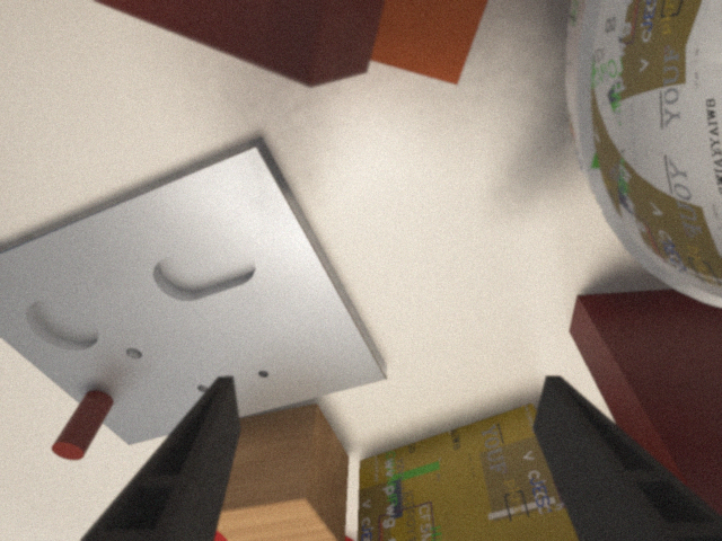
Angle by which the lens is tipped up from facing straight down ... 36 degrees
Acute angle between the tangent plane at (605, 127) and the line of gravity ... 35 degrees
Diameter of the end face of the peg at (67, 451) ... 1.3 centimeters
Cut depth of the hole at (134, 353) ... 0.4 centimeters
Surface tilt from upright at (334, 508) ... 0 degrees
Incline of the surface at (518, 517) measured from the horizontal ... 90 degrees
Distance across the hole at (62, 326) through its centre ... 2.8 centimeters
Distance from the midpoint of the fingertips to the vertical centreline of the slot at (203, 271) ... 6.7 centimeters
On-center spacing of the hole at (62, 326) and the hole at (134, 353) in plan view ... 2.9 centimeters
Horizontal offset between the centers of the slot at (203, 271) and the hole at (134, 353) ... 5.9 centimeters
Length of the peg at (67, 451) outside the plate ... 2.7 centimeters
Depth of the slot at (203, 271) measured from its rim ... 0.7 centimeters
